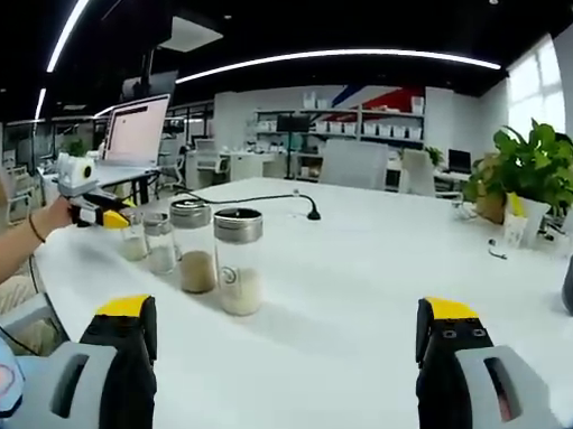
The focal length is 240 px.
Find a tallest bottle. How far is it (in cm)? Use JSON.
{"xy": [237, 260], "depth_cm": 24.7}
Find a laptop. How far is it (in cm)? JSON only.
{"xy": [133, 128], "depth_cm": 69.3}
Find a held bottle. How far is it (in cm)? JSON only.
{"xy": [133, 242], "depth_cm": 34.5}
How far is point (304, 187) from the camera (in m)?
1.126
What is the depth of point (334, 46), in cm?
344.6
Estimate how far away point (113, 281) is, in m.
0.277
